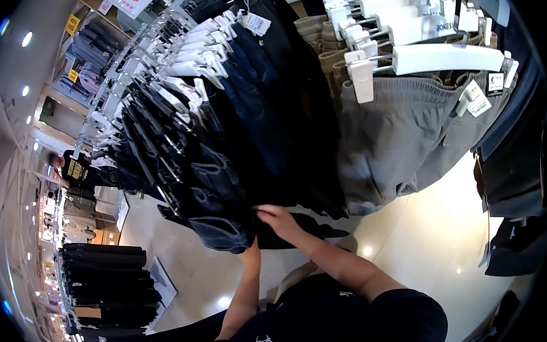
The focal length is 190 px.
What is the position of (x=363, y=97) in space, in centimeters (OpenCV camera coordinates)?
(10.2, -8.1, 18.5)

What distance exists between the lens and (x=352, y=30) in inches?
6.66

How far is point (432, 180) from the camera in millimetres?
392

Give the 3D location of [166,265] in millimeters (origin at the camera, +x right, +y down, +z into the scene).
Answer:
(-1174, 1071, 1696)

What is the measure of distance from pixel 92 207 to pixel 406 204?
11.073ft

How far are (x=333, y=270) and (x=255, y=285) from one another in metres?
0.217

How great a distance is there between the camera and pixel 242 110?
0.317 metres

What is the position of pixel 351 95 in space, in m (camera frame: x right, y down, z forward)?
(0.087, -0.082, 0.186)

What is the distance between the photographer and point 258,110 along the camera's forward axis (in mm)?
332

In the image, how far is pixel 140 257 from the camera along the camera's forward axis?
5.084 ft

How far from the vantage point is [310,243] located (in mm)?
376

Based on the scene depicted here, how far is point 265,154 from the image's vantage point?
1.397 feet

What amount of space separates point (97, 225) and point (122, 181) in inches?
108.72

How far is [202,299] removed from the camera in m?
1.559

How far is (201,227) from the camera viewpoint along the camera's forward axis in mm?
212

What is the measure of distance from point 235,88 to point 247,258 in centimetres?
40.9

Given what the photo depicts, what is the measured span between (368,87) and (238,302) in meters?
0.524

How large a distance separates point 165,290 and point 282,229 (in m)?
2.100
